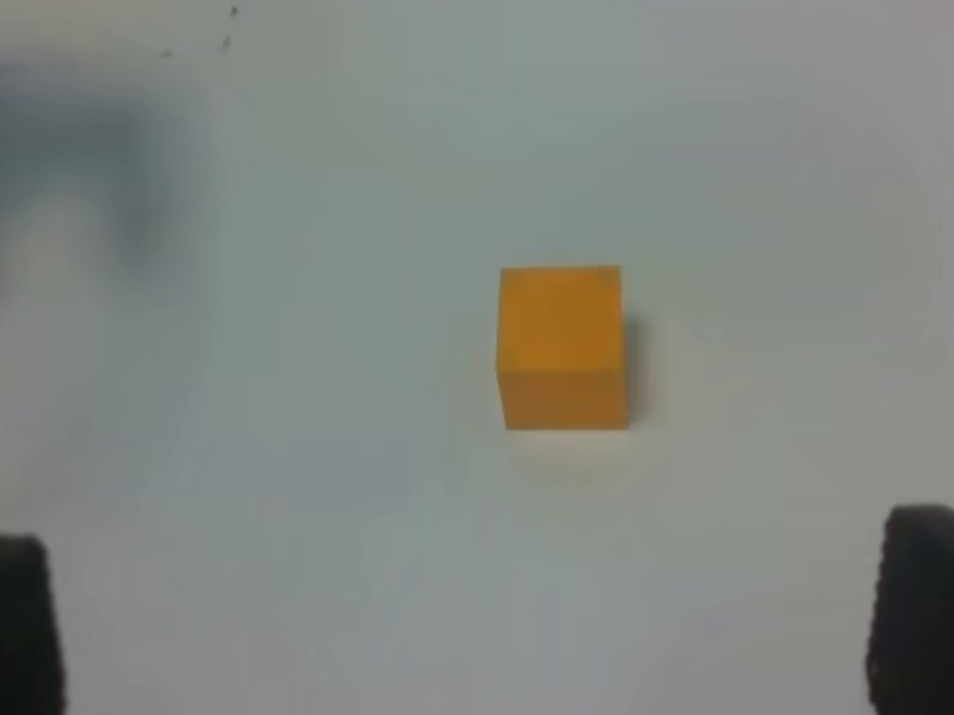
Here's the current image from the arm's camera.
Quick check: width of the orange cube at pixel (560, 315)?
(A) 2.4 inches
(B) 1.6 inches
(B) 1.6 inches

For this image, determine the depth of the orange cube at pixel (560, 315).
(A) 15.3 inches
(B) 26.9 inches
(A) 15.3 inches

